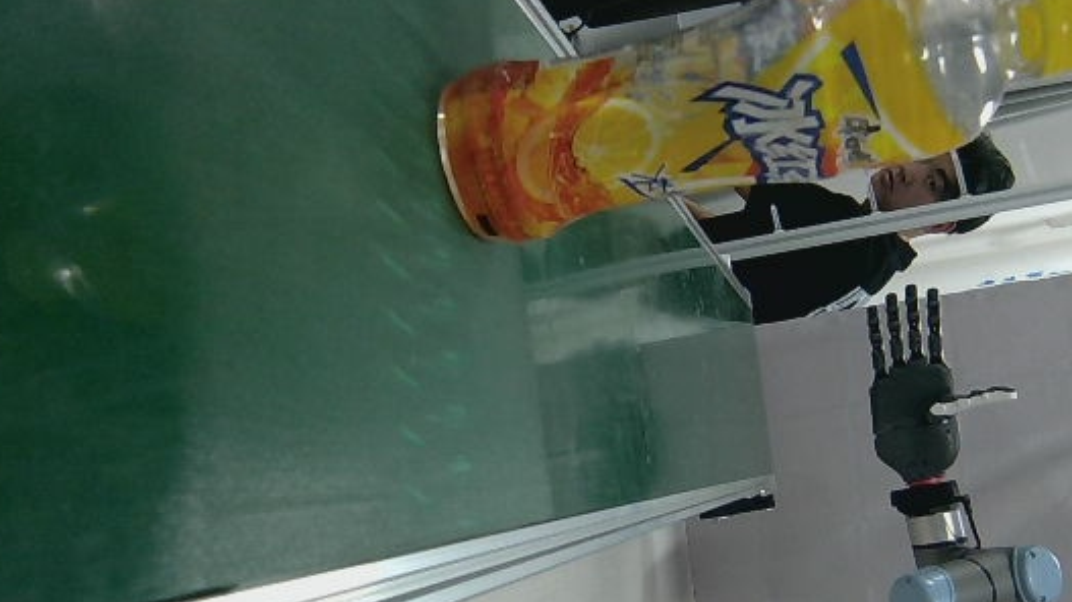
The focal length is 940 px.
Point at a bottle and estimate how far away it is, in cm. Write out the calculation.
Position in the image: (869, 68)
Endpoints: (751, 2), (794, 180)
Apparent span = √((794 - 751)² + (180 - 2)²) = 183 px
Actual span ≈ 6.0 cm
Distance from the camera = focal length · actual span / apparent span = 940 · 6.0 / 183 = 30.8 cm
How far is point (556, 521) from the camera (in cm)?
39.6
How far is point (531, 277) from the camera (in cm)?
40.8
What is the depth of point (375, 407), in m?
0.255
